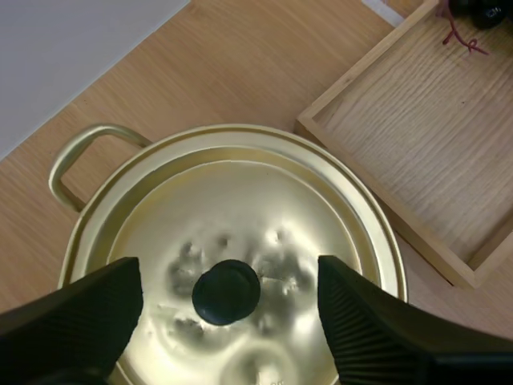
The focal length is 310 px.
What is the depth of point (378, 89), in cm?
23.8
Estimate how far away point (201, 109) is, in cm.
25.1
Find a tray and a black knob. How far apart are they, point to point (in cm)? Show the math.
Tray: at (417, 152), depth ~ 22.8 cm
Black knob: at (225, 290), depth ~ 13.0 cm
Gap across the image ~ 14.7 cm
Depth gap = 22.8 - 13.0 = 9.8 cm
Total distance = sqrt(gap across the image**2 + depth gap**2) = sqrt(14.7**2 + 9.8**2) = 17.7 cm
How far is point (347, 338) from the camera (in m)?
0.09
